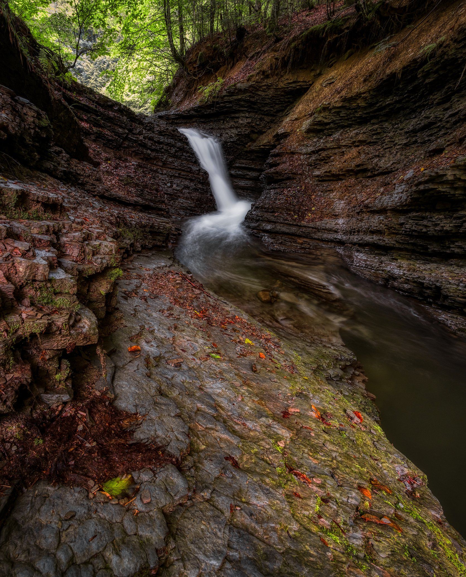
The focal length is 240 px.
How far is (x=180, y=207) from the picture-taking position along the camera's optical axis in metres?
11.4

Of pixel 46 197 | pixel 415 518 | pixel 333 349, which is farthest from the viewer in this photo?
pixel 333 349

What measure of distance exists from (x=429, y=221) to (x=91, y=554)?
946 centimetres

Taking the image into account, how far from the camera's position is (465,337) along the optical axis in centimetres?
624

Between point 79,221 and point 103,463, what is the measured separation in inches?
143

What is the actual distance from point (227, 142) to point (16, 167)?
11177 millimetres

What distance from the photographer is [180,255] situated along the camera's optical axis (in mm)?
8664

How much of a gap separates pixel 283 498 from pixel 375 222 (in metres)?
8.76

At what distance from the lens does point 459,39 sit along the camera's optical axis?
7.37m

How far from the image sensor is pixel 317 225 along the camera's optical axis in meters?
9.76

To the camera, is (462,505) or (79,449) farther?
(462,505)

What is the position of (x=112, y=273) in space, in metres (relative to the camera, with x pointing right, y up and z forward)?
(-1.54, 0.19, 3.10)

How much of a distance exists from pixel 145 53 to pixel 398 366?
71.0 feet

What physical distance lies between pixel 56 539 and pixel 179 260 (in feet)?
23.9

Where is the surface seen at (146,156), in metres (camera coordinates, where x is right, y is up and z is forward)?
(-3.78, 5.80, 10.68)

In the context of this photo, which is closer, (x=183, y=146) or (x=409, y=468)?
(x=409, y=468)

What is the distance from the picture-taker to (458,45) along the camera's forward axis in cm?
738

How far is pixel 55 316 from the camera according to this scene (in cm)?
203

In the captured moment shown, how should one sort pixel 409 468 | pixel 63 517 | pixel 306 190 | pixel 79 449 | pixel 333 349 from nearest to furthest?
pixel 63 517 < pixel 79 449 < pixel 409 468 < pixel 333 349 < pixel 306 190

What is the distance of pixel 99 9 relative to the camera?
9.05 m

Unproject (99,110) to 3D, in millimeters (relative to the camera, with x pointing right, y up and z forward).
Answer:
(-5234, 6982, 9539)

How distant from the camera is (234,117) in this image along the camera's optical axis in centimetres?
1341

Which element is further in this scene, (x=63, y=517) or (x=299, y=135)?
(x=299, y=135)
